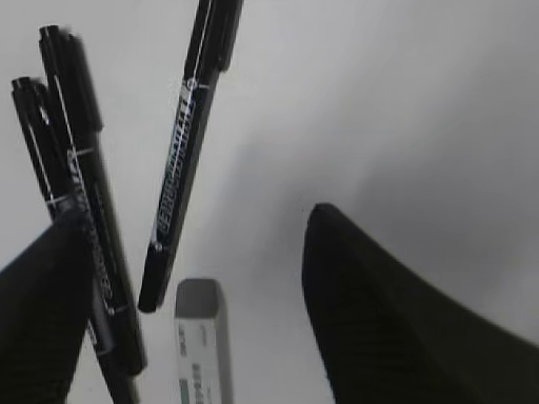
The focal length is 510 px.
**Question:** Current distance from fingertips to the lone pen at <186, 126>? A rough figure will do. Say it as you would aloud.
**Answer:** Seventy-one millimetres

